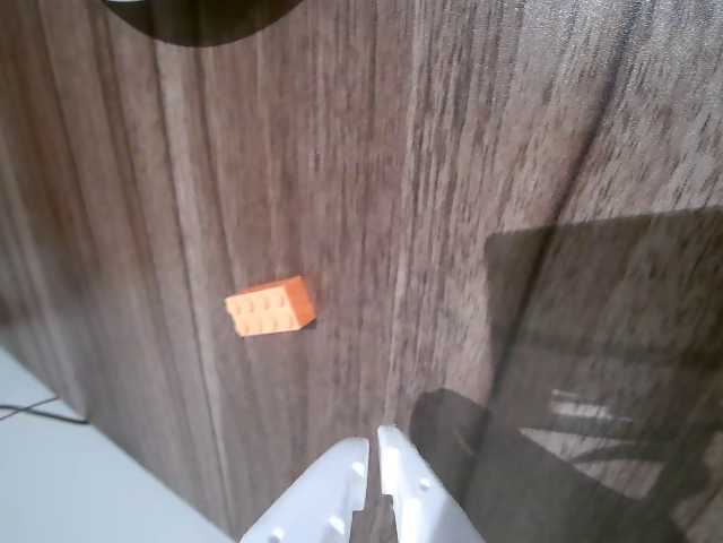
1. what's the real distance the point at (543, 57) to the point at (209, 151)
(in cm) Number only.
11.5
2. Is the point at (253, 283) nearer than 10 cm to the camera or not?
No
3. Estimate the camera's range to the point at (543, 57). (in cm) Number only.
8.3
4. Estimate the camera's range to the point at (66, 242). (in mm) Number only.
260
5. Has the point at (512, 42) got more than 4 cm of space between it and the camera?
Yes
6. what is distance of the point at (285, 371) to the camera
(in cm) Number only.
17.4
